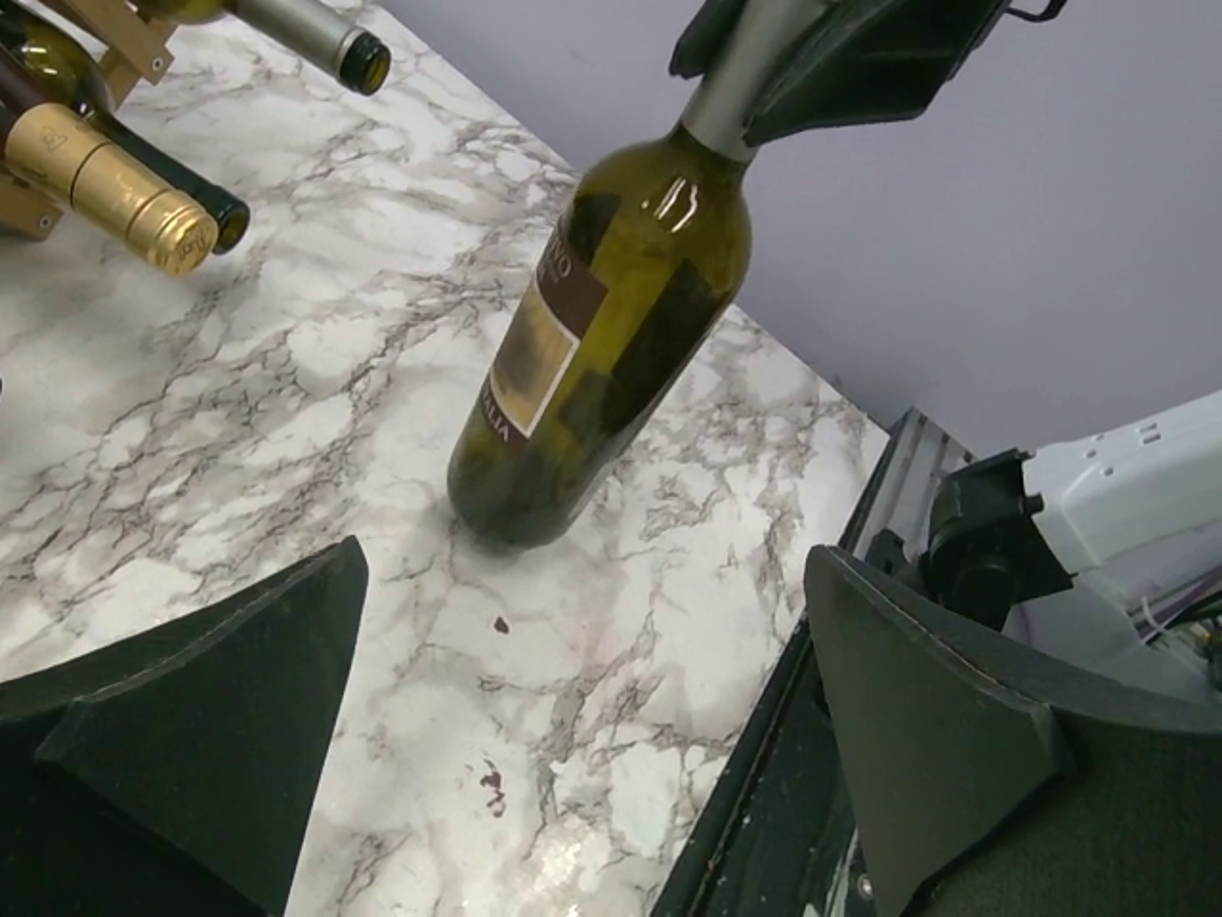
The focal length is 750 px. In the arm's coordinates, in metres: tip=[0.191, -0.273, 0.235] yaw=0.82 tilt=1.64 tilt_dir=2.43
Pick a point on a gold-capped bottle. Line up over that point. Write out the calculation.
Gold-capped bottle: at (52, 151)
Spot straight below the gripper: (343, 872)
Error right in the image ≈ -0.175 m
Error up in the image ≈ 0.165 m
Image right, in the arm's axes = (cos(yaw), sin(yaw)) = (cos(0.82), sin(0.82)) = (0.682, 0.731)
Image up, in the arm's axes = (-sin(yaw), cos(yaw)) = (-0.731, 0.682)
Move = error right · image right + error up · image up = -0.175 · (0.682, 0.731) + 0.165 · (-0.731, 0.682) = (-0.240, -0.015) m
New position = tip + move = (0.191, -0.273) + (-0.240, -0.015) = (-0.049, -0.288) m
Distance to move = √((-0.240)² + (-0.015)²) = 0.240 m
Lined up already (within 0.02 m)? 0.240 ≥ 0.02, so no
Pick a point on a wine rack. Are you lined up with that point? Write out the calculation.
Wine rack: at (138, 56)
Spot straight below the gripper: (343, 872)
Error right in the image ≈ -0.218 m
Error up in the image ≈ 0.337 m
Image right, in the arm's axes = (cos(yaw), sin(yaw)) = (cos(0.82), sin(0.82)) = (0.682, 0.731)
Image up, in the arm's axes = (-sin(yaw), cos(yaw)) = (-0.731, 0.682)
Move = error right · image right + error up · image up = -0.218 · (0.682, 0.731) + 0.337 · (-0.731, 0.682) = (-0.395, 0.070) m
New position = tip + move = (0.191, -0.273) + (-0.395, 0.070) = (-0.204, -0.203) m
Distance to move = √((-0.395)² + 0.070²) = 0.401 m
Lined up (within 0.02 m)? 0.401 ≥ 0.02, so no
